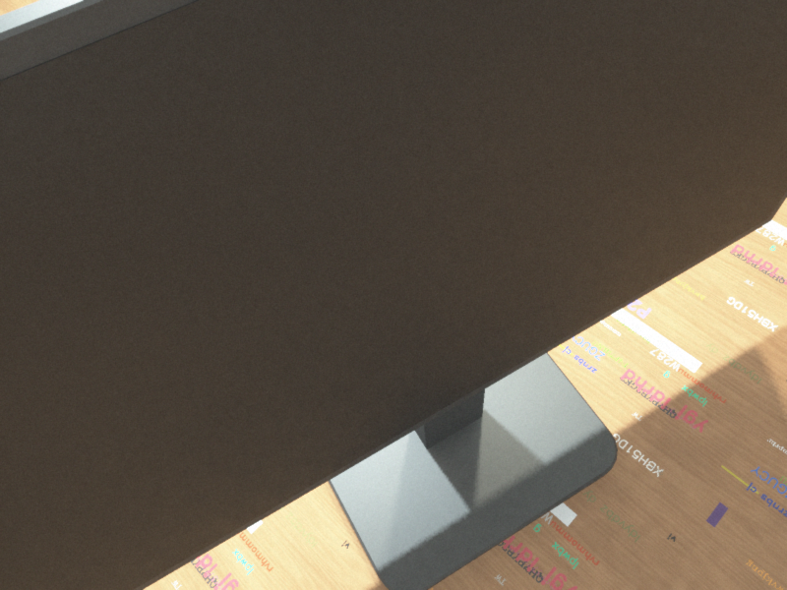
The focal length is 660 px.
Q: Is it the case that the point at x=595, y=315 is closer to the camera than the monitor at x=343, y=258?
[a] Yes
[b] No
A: [b]
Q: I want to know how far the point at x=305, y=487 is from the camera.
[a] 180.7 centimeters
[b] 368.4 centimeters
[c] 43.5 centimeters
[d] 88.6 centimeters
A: [c]
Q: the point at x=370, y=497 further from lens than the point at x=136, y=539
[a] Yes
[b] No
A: [a]
